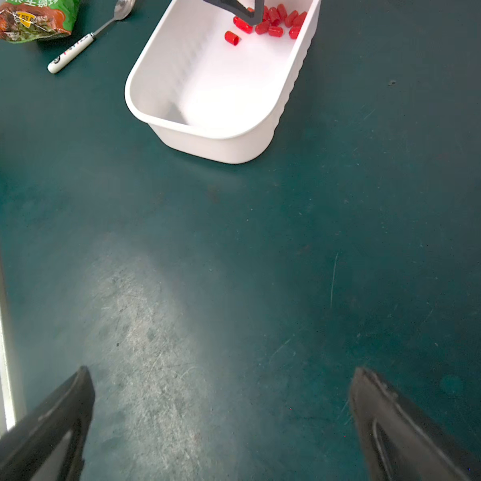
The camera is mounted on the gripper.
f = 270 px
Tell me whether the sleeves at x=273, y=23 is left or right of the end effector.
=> right
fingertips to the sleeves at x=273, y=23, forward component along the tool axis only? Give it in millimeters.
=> 371
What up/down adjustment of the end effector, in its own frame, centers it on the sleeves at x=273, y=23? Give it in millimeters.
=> up: 162
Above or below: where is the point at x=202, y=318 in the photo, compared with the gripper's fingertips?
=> above
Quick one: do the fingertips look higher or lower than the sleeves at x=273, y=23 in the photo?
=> lower
